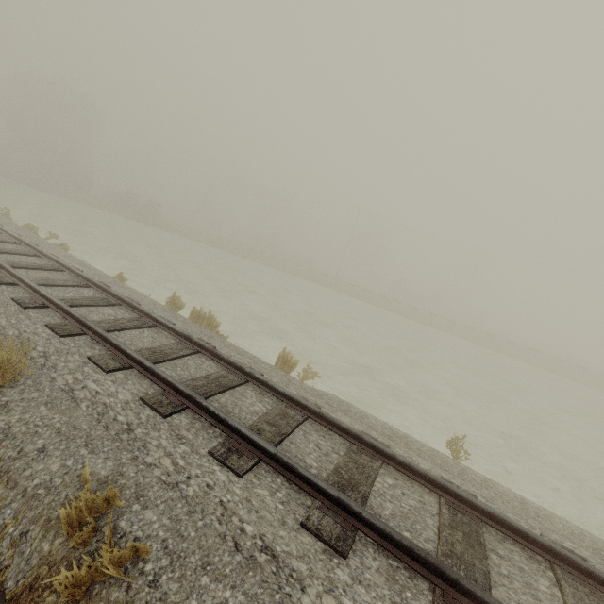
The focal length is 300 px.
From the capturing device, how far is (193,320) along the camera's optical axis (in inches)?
357

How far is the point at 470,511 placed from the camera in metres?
4.31

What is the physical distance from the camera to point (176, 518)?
3.10 m

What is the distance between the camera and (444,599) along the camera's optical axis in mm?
2955

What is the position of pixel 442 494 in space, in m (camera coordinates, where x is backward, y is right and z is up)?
(-4.46, 2.07, -2.85)

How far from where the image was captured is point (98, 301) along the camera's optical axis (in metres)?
7.40

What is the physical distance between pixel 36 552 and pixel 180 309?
716 centimetres

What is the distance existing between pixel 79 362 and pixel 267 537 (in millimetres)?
3956

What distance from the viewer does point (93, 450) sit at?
3559 millimetres

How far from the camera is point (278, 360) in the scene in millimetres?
7910

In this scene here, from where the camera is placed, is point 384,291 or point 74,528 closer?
point 74,528

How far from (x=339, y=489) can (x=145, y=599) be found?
2.30m

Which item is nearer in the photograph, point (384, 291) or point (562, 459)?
point (562, 459)

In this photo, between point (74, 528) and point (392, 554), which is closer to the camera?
point (74, 528)

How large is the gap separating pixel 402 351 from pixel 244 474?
16.1 m

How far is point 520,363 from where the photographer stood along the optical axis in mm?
27297

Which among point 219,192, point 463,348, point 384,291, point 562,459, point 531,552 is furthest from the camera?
point 219,192

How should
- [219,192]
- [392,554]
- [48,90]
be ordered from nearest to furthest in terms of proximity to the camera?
[392,554] → [48,90] → [219,192]

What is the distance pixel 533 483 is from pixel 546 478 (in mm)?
950

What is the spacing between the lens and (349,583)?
2887mm
